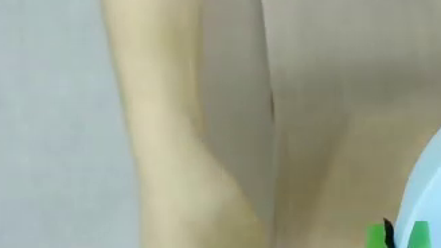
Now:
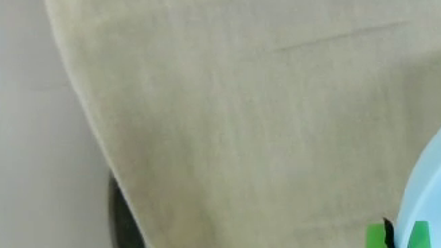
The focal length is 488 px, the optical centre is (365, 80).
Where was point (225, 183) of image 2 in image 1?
[288, 66]
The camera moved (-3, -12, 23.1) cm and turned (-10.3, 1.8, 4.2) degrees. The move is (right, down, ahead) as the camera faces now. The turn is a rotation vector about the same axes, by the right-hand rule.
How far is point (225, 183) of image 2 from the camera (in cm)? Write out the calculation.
Match in image 1: (288, 66)
Lens distortion: too large to triangulate
Depth by eye ≈ 17.9 cm
